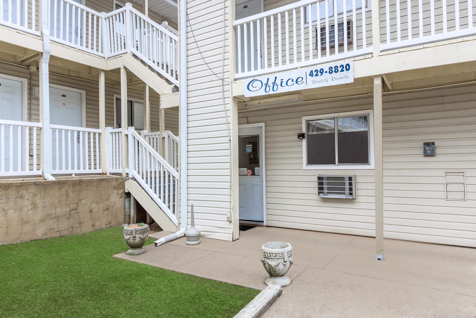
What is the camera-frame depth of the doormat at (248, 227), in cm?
666.0
